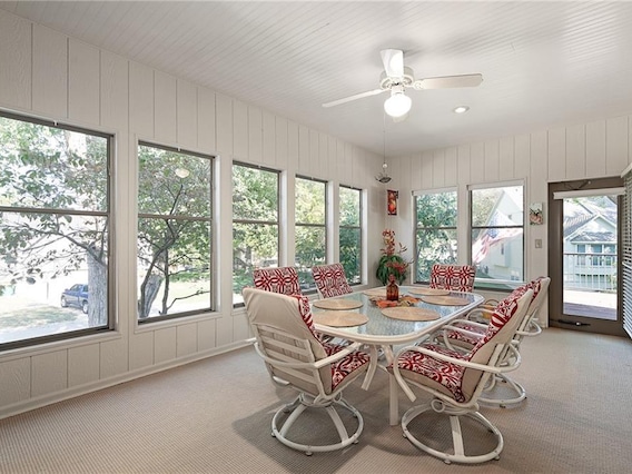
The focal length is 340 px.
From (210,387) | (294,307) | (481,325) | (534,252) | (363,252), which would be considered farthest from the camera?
(363,252)

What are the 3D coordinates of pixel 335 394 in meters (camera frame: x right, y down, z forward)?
(0.12, 0.91, 1.96)

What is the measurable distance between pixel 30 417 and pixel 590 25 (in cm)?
492

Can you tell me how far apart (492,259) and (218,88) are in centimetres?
466

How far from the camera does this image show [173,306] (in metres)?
3.62

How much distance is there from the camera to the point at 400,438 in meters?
2.13

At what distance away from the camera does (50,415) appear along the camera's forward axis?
8.27 feet

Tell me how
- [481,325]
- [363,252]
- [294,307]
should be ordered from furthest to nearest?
[363,252]
[481,325]
[294,307]

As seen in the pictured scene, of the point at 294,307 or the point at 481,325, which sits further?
the point at 481,325

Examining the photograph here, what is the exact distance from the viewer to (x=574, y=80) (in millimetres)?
3268

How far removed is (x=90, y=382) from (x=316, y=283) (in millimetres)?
2118

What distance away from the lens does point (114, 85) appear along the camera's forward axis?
3.07 metres

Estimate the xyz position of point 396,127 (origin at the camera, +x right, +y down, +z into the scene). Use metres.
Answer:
(1.15, -1.56, 4.82)

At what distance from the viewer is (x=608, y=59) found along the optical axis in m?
2.87

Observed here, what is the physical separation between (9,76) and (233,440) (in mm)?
2983

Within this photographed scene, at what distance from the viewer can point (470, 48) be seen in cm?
278

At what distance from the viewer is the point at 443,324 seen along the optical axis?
7.31ft

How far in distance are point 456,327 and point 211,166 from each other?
3019 millimetres

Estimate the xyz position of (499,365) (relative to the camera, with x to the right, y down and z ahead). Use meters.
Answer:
(1.03, 0.72, 1.88)

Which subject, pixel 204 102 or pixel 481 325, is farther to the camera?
pixel 204 102

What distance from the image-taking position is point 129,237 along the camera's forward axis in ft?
10.5

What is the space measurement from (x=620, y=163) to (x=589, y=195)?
1.67 feet

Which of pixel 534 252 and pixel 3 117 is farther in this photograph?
pixel 534 252
